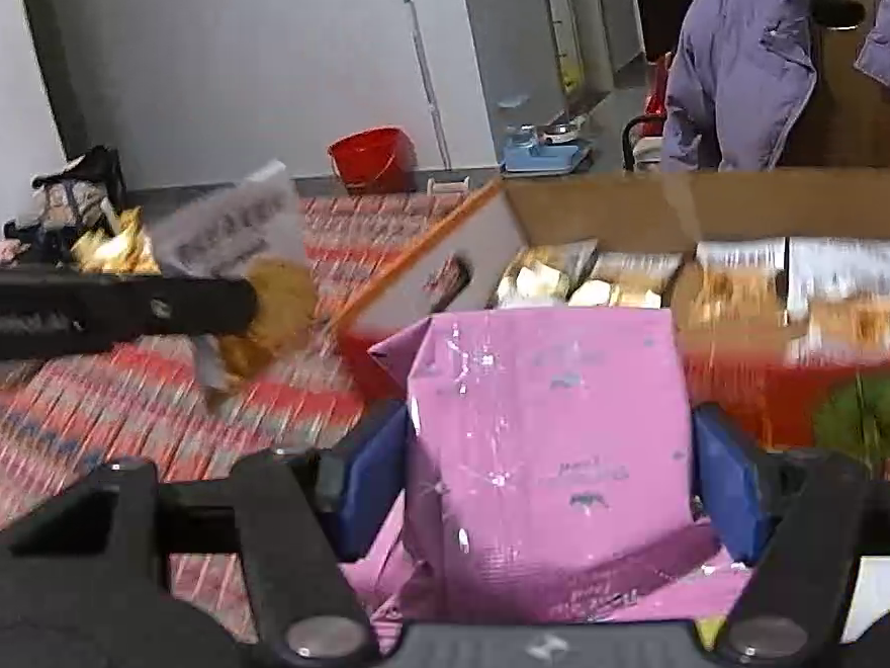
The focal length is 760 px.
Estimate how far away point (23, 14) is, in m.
2.287
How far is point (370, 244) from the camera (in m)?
0.701
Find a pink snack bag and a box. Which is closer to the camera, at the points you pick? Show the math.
Pink snack bag: pixel (550, 419), depth ≈ 12.6 cm
Box: pixel (635, 214), depth ≈ 55.7 cm
Compare the depths: 12.6 < 55.7
Closer to the camera: pink snack bag
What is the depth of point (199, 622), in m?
0.053
